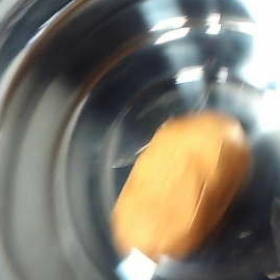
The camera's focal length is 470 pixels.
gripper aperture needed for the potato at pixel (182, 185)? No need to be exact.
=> Just about 0.06 metres.
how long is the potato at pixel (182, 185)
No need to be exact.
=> close to 0.09 metres
